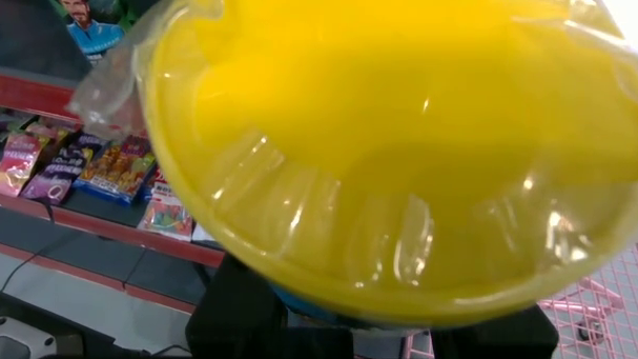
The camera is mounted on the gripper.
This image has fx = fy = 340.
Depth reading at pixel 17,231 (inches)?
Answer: ~49 inches
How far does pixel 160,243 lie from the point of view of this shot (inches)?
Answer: ~30 inches
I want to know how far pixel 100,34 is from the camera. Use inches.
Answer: ~13 inches
